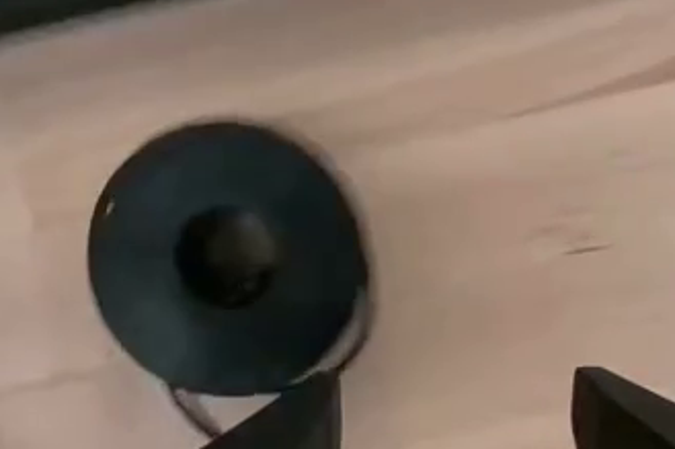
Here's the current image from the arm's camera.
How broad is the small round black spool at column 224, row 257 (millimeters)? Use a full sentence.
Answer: For the small round black spool at column 224, row 257, the width is 71 millimeters.
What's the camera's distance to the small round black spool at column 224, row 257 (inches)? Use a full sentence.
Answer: The distance between the lens and the small round black spool at column 224, row 257 is 7.2 inches.
